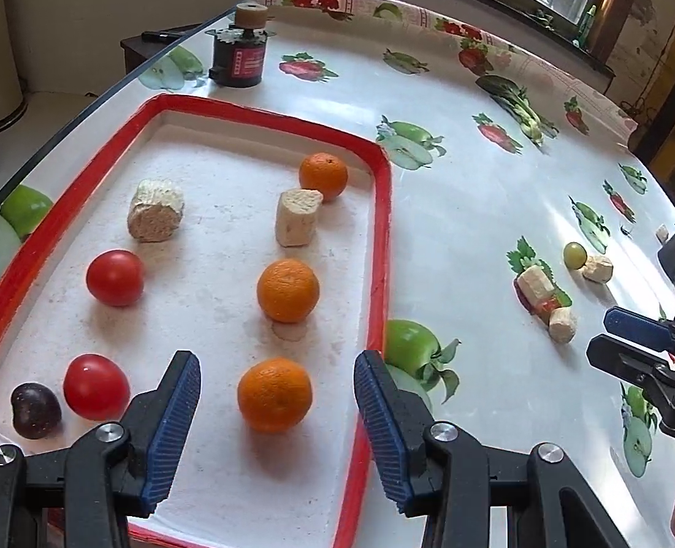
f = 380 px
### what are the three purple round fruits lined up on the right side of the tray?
they're orange, not purple

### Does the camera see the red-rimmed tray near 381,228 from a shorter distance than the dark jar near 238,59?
Yes.

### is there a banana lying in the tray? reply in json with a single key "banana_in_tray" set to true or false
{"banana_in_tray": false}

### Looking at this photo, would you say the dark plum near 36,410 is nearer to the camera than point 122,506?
No.

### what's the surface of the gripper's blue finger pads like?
they're covered in fine ridges.

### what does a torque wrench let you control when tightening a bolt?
how much twisting force you apply

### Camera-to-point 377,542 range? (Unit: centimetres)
15.8cm.

